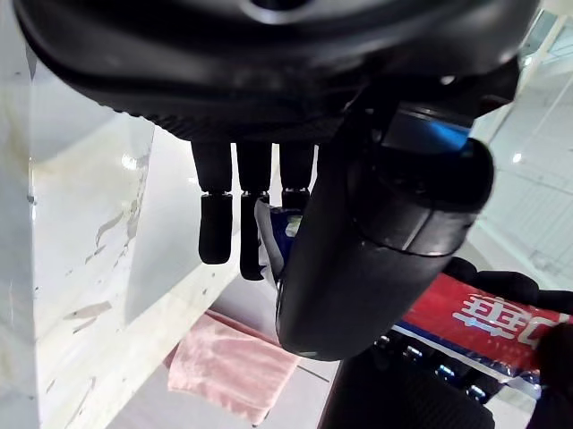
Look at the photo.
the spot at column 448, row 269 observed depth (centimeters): 15.9
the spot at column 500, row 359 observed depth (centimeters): 10.3
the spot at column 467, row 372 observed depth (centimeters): 15.3
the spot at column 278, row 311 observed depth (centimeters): 8.4
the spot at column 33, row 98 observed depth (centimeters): 9.7
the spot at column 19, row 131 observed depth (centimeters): 10.1
